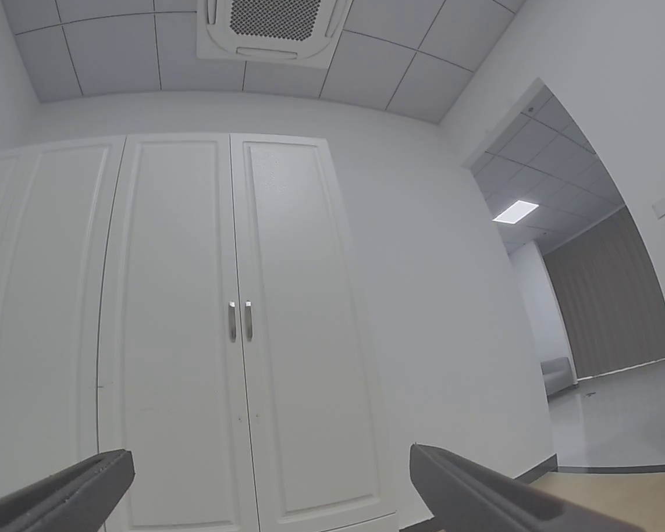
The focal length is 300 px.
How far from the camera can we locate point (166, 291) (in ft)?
2.463

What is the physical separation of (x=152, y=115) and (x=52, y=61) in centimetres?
85.0

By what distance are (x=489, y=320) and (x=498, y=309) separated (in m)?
0.152

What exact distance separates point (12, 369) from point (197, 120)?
181.6 cm

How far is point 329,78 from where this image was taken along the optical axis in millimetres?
2167

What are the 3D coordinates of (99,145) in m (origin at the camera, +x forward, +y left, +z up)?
(0.868, 0.823, 0.476)

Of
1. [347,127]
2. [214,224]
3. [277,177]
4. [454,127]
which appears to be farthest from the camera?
[454,127]

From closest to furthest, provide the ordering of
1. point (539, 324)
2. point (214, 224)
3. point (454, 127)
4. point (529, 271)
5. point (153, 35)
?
point (214, 224), point (153, 35), point (454, 127), point (539, 324), point (529, 271)

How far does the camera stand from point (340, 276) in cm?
97.0

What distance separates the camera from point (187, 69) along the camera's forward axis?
176.7 cm

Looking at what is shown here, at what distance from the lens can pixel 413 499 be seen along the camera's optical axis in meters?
1.239

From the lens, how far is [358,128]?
2.280 metres

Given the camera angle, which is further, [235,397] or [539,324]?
[539,324]

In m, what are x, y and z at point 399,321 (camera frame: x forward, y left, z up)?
(1.623, -0.369, -0.292)

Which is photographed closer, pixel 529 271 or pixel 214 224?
pixel 214 224

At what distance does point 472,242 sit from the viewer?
7.054ft

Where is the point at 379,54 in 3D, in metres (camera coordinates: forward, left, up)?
(2.055, -0.408, 1.558)

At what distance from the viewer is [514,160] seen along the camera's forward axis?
11.105 feet

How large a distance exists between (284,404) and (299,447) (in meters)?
0.122

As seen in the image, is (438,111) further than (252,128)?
Yes

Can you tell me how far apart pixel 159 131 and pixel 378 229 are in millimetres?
1501

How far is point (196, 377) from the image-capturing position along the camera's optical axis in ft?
2.250

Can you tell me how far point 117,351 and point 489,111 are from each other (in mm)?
2858
